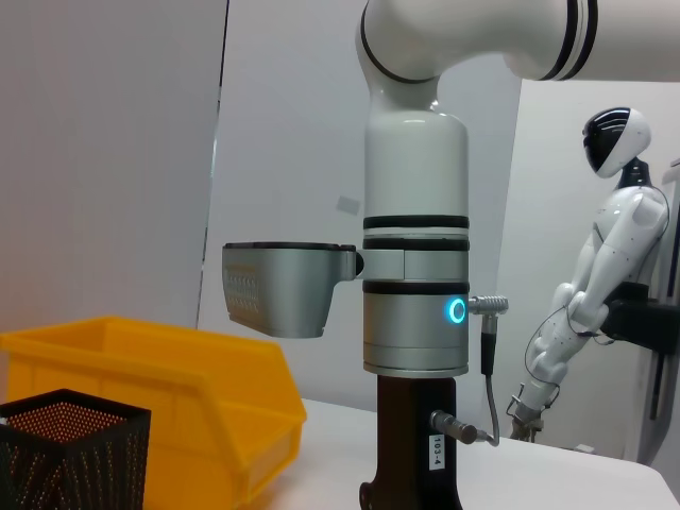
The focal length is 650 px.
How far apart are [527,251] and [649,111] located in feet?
2.223

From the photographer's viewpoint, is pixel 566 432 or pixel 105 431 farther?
pixel 566 432

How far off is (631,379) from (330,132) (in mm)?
1954

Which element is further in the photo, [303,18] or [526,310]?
[526,310]

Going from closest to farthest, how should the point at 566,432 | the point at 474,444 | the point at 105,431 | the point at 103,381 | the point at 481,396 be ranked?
the point at 105,431
the point at 103,381
the point at 474,444
the point at 481,396
the point at 566,432

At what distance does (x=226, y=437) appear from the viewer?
457 mm

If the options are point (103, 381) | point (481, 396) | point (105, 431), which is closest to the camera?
point (105, 431)

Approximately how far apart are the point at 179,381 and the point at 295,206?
454 mm

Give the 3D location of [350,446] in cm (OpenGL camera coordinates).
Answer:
(1.8, -20.2, -69.2)

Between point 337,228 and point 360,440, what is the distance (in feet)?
0.947

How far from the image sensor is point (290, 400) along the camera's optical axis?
581mm

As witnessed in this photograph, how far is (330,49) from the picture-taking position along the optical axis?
89.3 centimetres

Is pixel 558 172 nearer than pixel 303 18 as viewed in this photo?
No

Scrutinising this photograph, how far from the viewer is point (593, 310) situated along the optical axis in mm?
1842

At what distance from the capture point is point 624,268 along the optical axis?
1.820m

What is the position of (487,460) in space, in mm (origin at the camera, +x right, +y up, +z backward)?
(165, -217, -696)

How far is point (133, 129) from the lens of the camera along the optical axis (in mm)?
724

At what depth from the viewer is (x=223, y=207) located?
2.974 ft

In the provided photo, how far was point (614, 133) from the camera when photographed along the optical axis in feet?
6.463

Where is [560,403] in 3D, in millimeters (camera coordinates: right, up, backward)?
(860, -552, -2467)

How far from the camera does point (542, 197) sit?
8.347 feet

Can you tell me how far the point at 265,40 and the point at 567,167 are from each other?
1890mm

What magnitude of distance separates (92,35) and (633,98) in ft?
7.531
